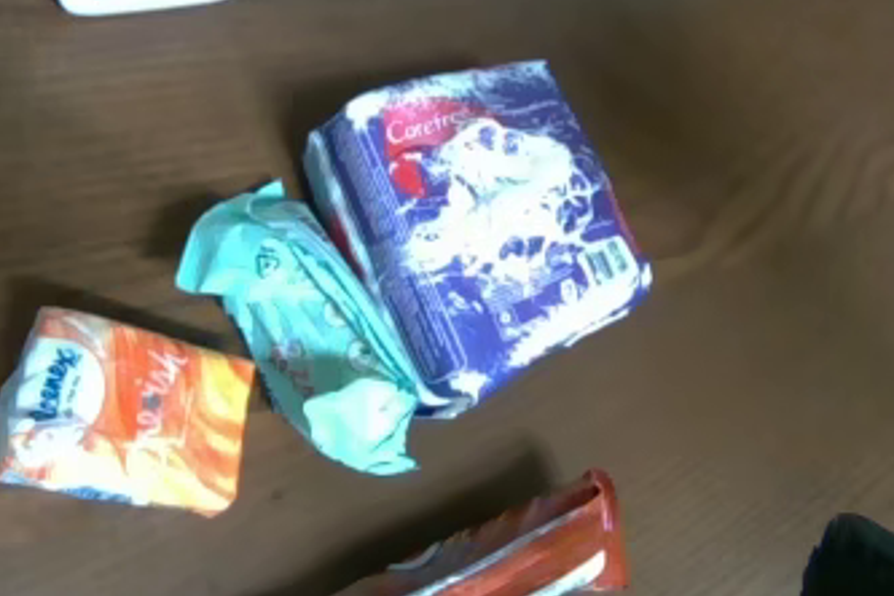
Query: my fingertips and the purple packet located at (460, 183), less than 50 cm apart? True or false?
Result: True.
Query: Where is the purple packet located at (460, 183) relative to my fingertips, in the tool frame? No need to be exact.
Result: 3 cm right, 5 cm down and 24 cm forward.
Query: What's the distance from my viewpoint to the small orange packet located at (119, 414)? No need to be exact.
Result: 27 cm.
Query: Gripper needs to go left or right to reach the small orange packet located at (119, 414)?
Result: Left.
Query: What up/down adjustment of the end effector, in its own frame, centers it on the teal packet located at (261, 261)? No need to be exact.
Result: 6 cm down.
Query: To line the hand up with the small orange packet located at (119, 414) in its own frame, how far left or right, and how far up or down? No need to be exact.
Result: 8 cm left and 9 cm down.
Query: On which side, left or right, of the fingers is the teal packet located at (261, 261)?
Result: Left.
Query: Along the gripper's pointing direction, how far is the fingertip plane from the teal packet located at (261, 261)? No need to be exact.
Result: 20 cm.
